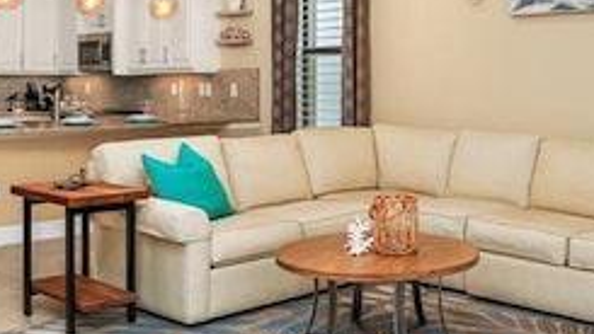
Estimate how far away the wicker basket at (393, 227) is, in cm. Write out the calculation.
Edge pixels: (393, 191), (393, 256)
Actual span: about 29.8 cm
Apparent span = 256 - 191 = 65 px
Focal length: about 840 px
Distance = focal length * actual span / apparent span = 840 * 29.8 / 65 = 385.1 cm
